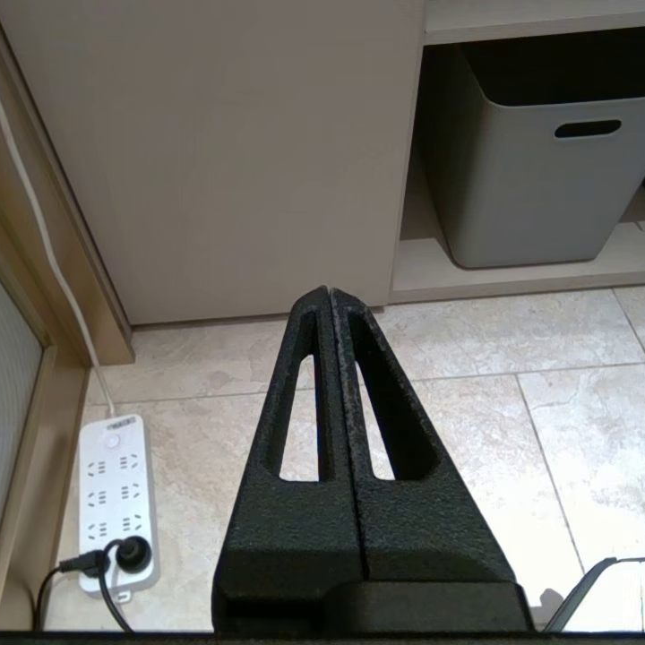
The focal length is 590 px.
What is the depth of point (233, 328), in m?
0.953
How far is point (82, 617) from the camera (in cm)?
68.5
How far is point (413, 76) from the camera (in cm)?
62.3
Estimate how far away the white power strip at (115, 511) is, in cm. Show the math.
Actual span ≈ 24.3 cm
Edge pixels: (107, 418), (123, 601)
Span in pixels = √((123 − 107)² + (601 − 418)²) = 184 px
Depth = focal length × actual span ÷ span in pixels = 590 × 24.3 ÷ 184 = 77.9 cm
